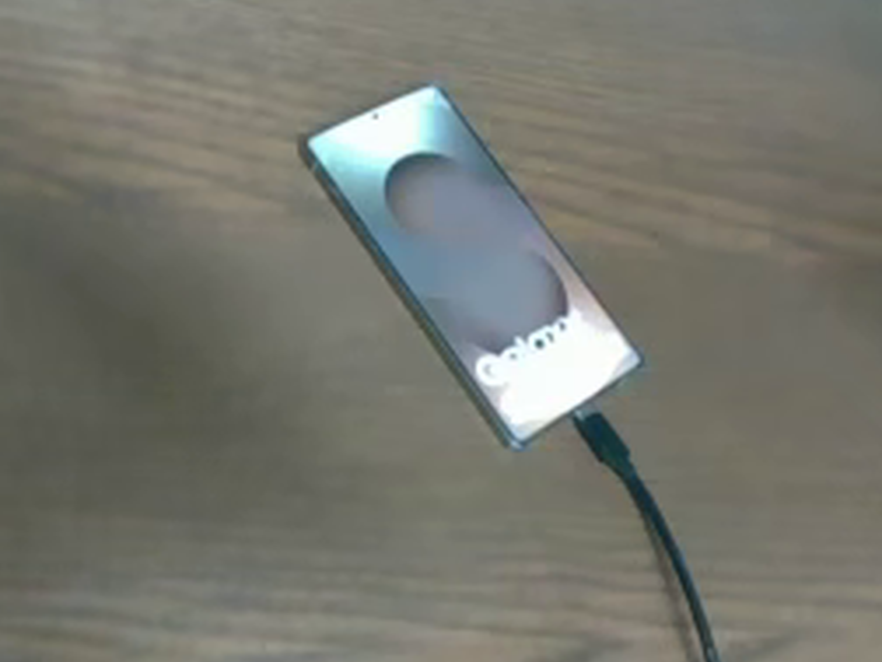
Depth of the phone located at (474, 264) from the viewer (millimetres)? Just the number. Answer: 489
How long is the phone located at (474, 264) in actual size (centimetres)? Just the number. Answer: 16
